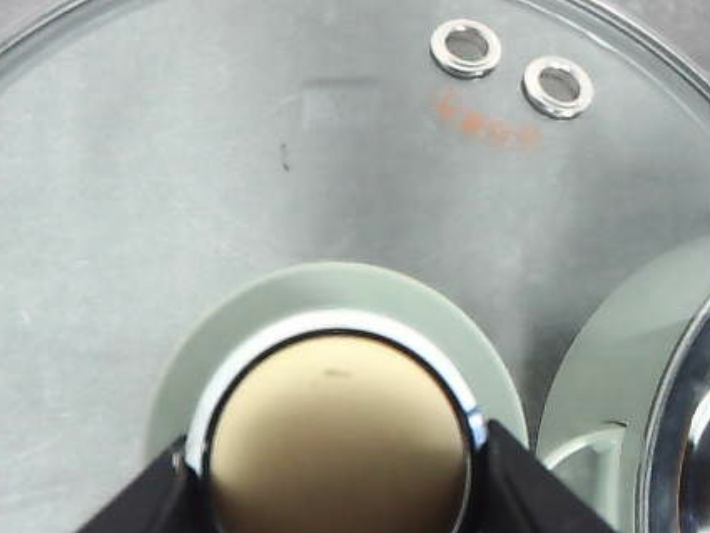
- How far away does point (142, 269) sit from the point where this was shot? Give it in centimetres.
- Point (142, 269) sits about 39.2 centimetres away.
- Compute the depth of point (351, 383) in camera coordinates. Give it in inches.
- Roughly 4.5 inches from the viewpoint.
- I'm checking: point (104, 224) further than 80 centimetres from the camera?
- No
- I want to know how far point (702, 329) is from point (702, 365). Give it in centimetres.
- 1.3 centimetres
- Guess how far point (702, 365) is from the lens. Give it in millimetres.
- I'd estimate 237 millimetres.
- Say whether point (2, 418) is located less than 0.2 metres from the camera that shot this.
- No
